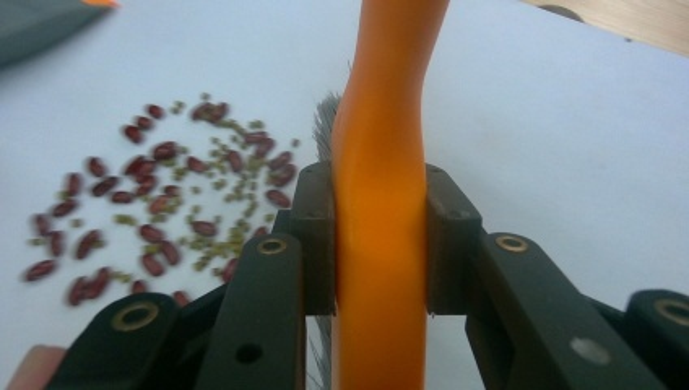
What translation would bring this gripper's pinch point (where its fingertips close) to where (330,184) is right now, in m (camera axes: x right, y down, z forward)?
(-0.012, -0.009, -0.022)

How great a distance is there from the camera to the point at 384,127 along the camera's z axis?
0.073m

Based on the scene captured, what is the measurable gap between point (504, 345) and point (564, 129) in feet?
0.672

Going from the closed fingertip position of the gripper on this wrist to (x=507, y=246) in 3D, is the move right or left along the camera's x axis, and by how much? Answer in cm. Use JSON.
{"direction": "right", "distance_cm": 2.5}

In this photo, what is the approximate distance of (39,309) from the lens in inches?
7.18

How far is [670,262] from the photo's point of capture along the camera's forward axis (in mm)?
183

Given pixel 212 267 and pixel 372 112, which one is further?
pixel 212 267

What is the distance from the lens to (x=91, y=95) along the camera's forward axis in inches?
9.64

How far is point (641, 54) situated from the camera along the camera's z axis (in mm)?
249

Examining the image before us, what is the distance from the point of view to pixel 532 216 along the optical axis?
0.197 metres

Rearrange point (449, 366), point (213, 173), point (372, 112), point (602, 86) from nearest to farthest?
point (372, 112) < point (449, 366) < point (213, 173) < point (602, 86)

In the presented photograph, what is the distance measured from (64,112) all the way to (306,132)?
0.168m

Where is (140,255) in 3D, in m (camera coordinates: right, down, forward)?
(-0.111, 0.034, 0.193)

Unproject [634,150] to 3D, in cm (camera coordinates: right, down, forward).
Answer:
(17.8, -2.7, 21.4)

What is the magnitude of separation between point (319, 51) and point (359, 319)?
224 mm

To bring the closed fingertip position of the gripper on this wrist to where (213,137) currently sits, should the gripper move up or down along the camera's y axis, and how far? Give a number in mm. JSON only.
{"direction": "up", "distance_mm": 43}

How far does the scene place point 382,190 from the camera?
0.079m

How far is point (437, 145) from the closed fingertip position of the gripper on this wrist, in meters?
0.123

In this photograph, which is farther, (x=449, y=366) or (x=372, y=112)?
(x=449, y=366)

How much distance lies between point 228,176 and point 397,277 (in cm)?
16.0

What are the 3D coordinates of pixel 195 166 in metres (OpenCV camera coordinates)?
(-0.090, -0.017, 0.215)

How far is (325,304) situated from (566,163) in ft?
0.643

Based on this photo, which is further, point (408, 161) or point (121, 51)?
point (121, 51)

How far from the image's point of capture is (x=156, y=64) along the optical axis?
256mm

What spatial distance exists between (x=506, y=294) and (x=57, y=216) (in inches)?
9.56

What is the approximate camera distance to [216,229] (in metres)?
0.198

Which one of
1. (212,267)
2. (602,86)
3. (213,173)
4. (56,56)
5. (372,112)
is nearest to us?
(372,112)
